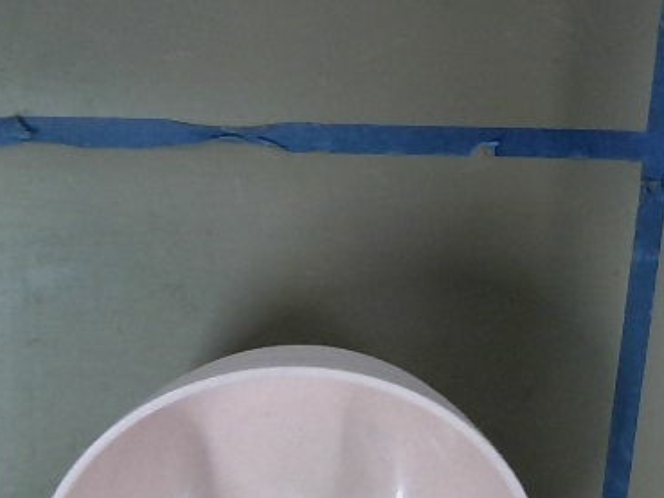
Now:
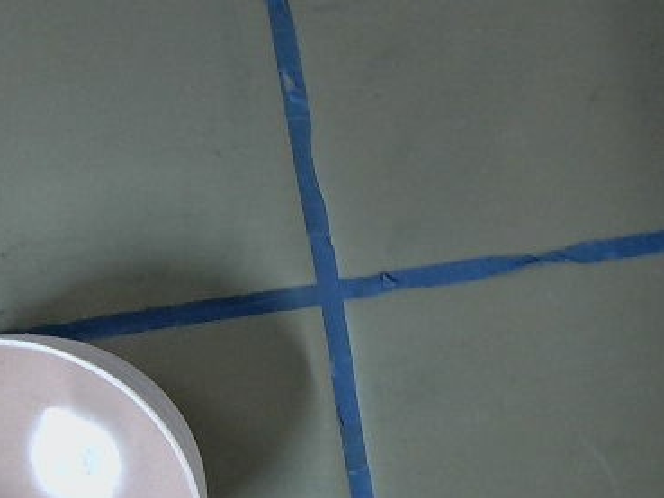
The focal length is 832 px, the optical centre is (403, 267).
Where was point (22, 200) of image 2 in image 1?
out of view
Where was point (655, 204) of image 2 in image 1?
[389, 88]
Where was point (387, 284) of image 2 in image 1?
[19, 134]
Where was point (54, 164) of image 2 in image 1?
out of view
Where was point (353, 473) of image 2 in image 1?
out of view
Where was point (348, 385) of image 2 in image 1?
out of view
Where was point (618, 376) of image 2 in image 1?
[313, 302]
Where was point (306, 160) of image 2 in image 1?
out of view
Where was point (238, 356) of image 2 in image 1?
out of view
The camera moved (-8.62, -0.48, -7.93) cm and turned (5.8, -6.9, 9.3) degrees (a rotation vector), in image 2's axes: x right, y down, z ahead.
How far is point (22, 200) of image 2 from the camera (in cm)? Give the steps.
In image 1: out of view, so can't triangulate
Depth by eye: about 35.9 cm
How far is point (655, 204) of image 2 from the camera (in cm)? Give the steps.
In image 1: (389, 88)
Lens distortion: small
Corrected for the turn = (389, 88) rotated by (-5.8, 6.9, -9.3) degrees = (467, 170)
Disparity in x = 467 - 655 = -188 px
Pixels from centre = 467 - 403 = 64 px
Depth = (focal length * move right - pixels from centre * move ahead) / disparity = (832 * (-8.62) - 64 * (-7.93)) / (-188) = (-7171.84 - (-507.52)) / (-188) = -6664.32 / (-188) = 35.4 cm
